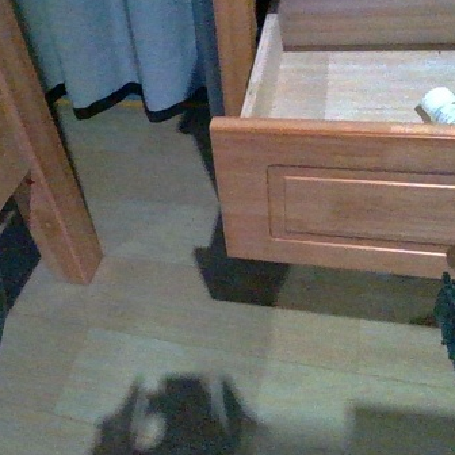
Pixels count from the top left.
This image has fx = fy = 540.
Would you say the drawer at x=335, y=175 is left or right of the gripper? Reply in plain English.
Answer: Relative to the end effector, the drawer at x=335, y=175 falls on the right.
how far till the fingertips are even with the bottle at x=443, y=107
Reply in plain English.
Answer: Only counting the approach direction, the bottle at x=443, y=107 is forward of the fingertip plane by 34.3 centimetres.
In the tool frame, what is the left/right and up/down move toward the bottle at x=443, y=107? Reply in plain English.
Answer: The alignment correction needed for the bottle at x=443, y=107 in the tool frame is 22.0 centimetres to the right and 10.0 centimetres down.
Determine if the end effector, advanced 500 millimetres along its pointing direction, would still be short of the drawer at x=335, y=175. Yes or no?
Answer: No
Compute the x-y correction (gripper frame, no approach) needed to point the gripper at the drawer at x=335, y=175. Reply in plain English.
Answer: The sideways and vertical offset from the gripper's axis to the drawer at x=335, y=175 is 10.2 centimetres to the right and 10.6 centimetres down.
